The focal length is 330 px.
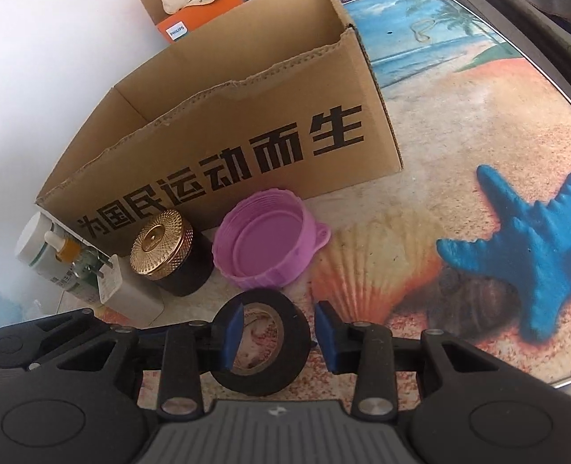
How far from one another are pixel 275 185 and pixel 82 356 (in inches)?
7.54

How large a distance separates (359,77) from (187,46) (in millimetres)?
284

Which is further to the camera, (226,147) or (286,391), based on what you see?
(226,147)

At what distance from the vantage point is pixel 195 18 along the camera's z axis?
1.17 m

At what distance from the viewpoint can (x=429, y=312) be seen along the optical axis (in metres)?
0.17

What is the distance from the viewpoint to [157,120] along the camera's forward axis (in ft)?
0.63

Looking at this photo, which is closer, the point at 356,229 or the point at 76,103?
the point at 356,229

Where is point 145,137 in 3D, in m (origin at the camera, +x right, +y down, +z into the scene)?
(-0.092, -0.063, 0.202)

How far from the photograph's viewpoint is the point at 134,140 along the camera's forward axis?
20.3 centimetres

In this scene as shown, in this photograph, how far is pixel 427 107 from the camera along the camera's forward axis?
255mm

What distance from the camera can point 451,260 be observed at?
178 millimetres

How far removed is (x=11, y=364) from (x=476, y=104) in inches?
14.72

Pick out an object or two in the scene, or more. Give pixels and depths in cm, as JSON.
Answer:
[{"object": "desk", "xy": [472, 207], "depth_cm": 18.8}]

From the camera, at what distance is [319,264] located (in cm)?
22.0

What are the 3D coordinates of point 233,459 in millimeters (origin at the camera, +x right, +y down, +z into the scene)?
(-8, 37, 44)

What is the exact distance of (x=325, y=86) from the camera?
6.77 inches

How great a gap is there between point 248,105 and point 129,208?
0.15 m

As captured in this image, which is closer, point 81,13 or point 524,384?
point 524,384
